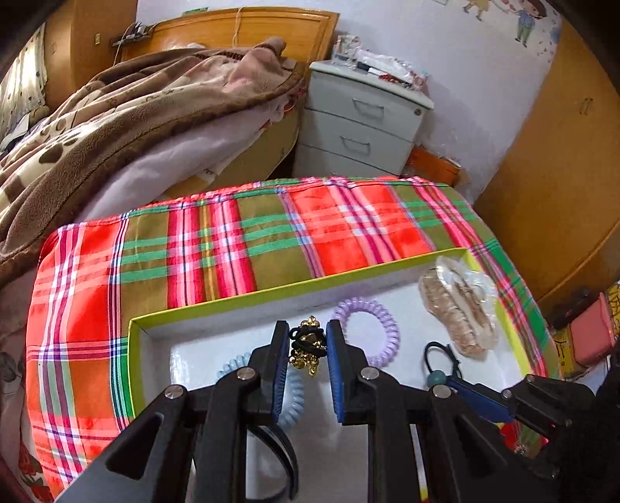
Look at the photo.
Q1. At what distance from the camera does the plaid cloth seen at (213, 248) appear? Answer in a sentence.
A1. I'd estimate 17.7 centimetres.

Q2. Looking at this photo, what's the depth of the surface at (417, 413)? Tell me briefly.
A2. Roughly 6.2 centimetres from the viewpoint.

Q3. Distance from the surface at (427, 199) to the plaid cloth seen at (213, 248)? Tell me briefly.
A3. Just about 26.9 centimetres.

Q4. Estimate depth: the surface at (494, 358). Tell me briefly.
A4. Roughly 16.3 centimetres from the viewpoint.

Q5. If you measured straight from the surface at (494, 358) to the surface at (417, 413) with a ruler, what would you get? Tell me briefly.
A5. Roughly 17.9 centimetres.

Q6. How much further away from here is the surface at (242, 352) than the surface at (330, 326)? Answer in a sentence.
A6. The gap is 2.5 centimetres.

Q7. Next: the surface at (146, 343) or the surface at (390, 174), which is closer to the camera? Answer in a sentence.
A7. The surface at (146, 343) is the nearer one.

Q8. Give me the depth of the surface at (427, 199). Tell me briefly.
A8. Looks like 28.1 centimetres.

